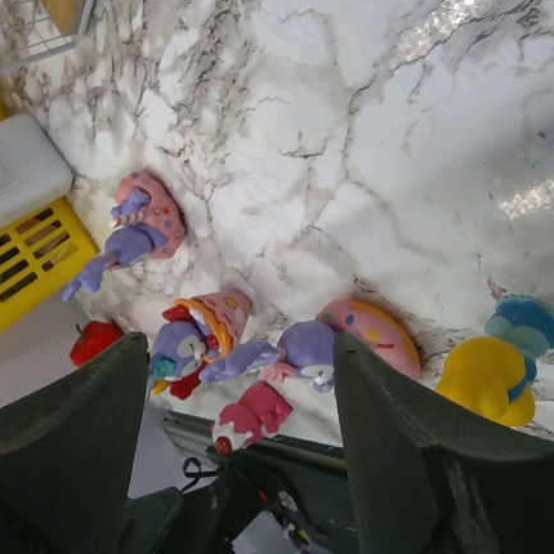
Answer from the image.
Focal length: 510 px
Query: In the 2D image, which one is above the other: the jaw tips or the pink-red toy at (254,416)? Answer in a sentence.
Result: The jaw tips appear above the pink-red toy at (254,416) in the 2D image.
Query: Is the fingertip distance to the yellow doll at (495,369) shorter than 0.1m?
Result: yes
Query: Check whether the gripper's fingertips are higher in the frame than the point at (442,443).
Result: Yes.
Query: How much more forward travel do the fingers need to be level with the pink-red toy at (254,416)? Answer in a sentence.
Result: That'd be 0.087m.
